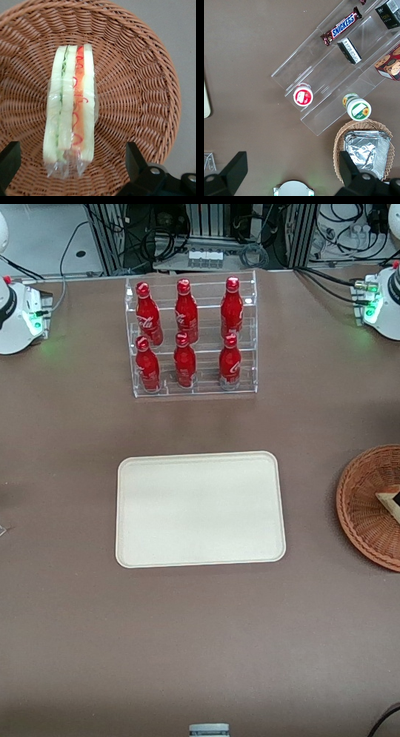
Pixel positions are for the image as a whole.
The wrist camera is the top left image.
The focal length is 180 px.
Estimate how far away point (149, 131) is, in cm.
26.3
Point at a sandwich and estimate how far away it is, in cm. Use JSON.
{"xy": [70, 108], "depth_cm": 18.4}
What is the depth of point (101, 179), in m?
0.274
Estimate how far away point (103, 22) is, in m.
0.232
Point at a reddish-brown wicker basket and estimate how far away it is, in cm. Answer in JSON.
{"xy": [133, 66], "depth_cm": 26.8}
